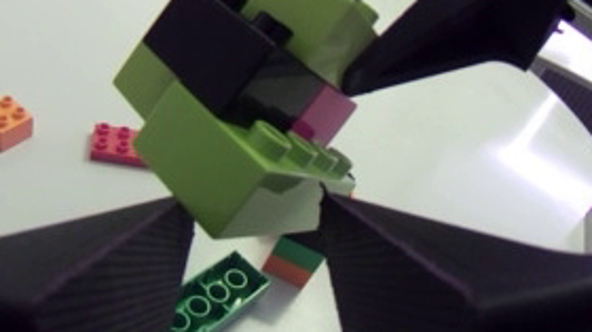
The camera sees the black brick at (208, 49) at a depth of 9.9 centimeters.
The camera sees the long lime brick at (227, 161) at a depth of 9.7 centimeters.
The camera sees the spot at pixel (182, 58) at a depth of 10.1 centimeters.
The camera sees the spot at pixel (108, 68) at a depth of 41.7 centimeters.
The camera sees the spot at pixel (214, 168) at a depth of 9.8 centimeters.
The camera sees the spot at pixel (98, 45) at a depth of 43.7 centimeters.
